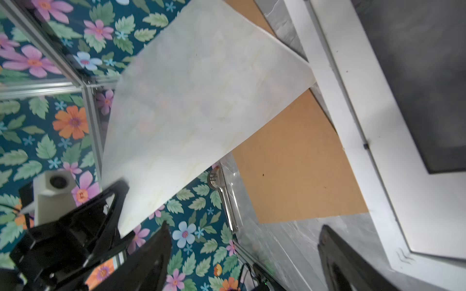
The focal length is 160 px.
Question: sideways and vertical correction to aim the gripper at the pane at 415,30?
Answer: right: 0.113 m / up: 0.100 m

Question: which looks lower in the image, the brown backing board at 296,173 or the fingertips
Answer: the fingertips

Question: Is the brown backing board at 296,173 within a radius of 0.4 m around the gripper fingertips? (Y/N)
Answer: Y

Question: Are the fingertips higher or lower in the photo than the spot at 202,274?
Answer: higher

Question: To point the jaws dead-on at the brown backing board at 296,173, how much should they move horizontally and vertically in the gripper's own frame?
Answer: right: 0.082 m / down: 0.061 m

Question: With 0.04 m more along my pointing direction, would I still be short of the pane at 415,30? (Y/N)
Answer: Y

